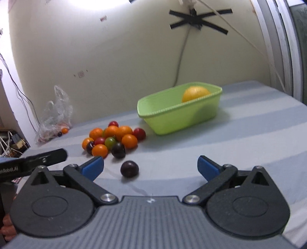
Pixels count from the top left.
Euclidean distance the light green rectangular plastic basin at (x=163, y=116) to the small orange fruit at (x=65, y=130) - 21.4 in
depth to the light green rectangular plastic basin at (x=163, y=116) - 9.4 in
camera-to-cream wall at (x=124, y=47) distance - 18.4 in
the spot at pixel (x=152, y=17) z distance from camera - 15.5 in
